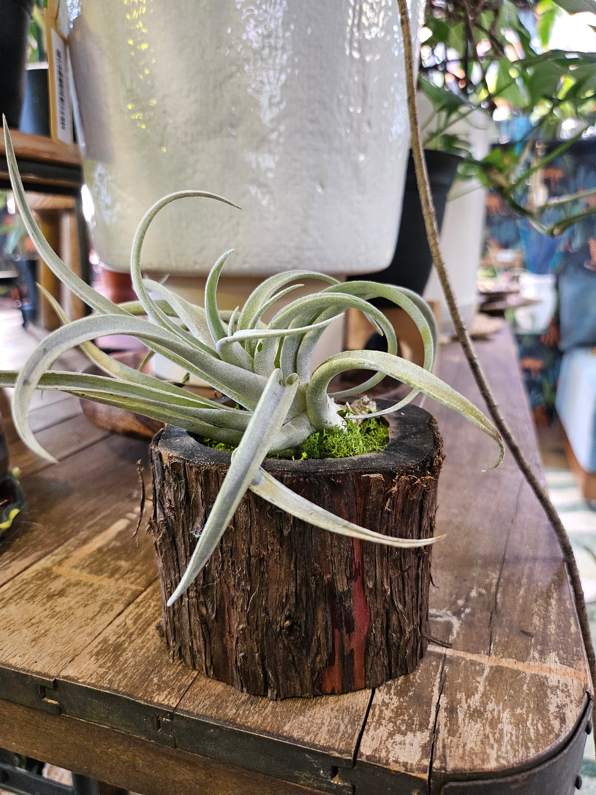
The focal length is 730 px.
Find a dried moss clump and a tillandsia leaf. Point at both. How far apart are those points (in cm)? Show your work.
Dried moss clump: pixel (331, 442), depth ≈ 35.1 cm
Tillandsia leaf: pixel (139, 329), depth ≈ 29.6 cm
Offset in the image plane ≈ 9.5 cm
Depth offset = 35.1 − 29.6 = 5.5 cm
Straight-line distance = √(offset in the image plane² + depth offset²) = √(9.5² + 5.5²) = 11.0 cm
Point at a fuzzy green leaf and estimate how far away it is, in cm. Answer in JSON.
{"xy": [241, 471], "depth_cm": 26.9}
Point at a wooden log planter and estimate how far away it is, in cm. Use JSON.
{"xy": [300, 568], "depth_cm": 32.2}
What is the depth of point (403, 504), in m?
0.33
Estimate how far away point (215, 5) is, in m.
0.43
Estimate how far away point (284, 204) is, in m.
0.49
